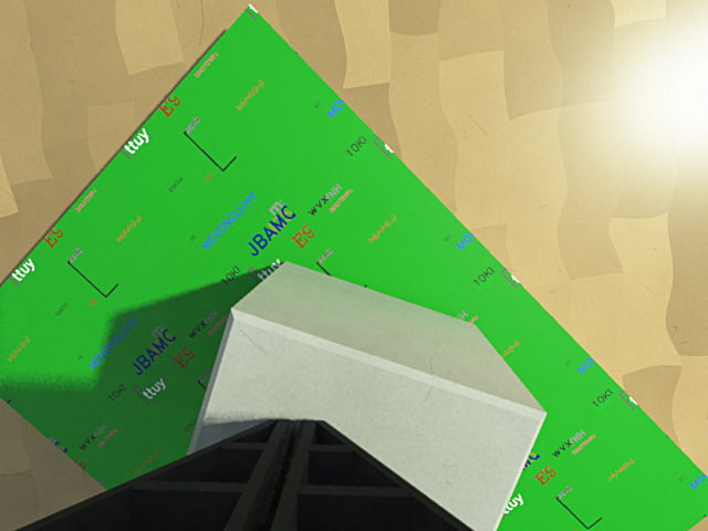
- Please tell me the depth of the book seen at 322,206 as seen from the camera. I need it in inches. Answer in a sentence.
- Looking through the camera, the book seen at 322,206 is about 5.5 inches away.
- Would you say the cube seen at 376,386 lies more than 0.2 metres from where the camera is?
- no
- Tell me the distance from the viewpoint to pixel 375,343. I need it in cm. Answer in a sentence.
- In this image, the depth of pixel 375,343 is roughly 9.2 centimetres.
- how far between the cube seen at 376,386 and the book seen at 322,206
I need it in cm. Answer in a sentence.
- The 3D distance between the cube seen at 376,386 and the book seen at 322,206 comes to 6.9 centimetres.
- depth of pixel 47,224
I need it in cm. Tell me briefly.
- Along the camera's viewing axis, pixel 47,224 is 15.5 centimetres out.
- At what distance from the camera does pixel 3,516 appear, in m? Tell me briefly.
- In camera coordinates, pixel 3,516 has a depth of 0.173 metres.
